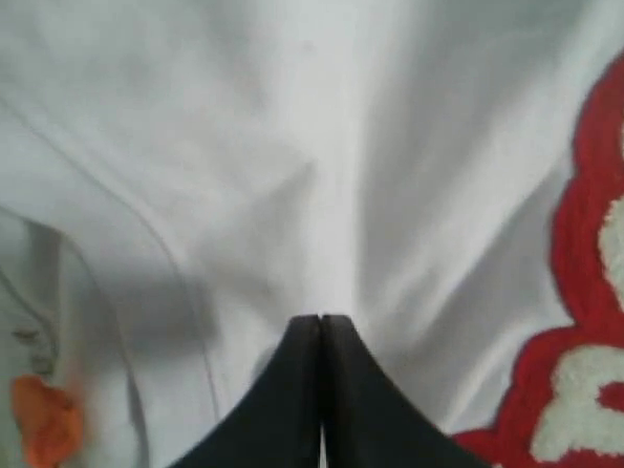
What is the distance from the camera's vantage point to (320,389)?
98 millimetres

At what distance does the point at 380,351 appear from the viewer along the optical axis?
136 mm

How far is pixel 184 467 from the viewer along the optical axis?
0.064 metres

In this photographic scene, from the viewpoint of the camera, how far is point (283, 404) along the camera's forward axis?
80 mm

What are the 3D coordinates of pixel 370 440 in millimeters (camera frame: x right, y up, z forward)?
(8, -27, 70)

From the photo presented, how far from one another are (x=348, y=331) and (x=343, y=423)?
0.105 feet

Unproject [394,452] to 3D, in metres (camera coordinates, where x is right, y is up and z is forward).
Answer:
(0.011, -0.028, 0.067)

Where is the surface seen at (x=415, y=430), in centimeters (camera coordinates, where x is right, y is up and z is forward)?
(1.4, -2.7, 7.3)

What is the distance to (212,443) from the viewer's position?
0.070m

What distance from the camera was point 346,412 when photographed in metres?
0.078

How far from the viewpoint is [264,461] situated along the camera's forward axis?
0.065 m

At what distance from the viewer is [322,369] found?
0.318 ft

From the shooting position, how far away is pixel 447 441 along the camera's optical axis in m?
0.070
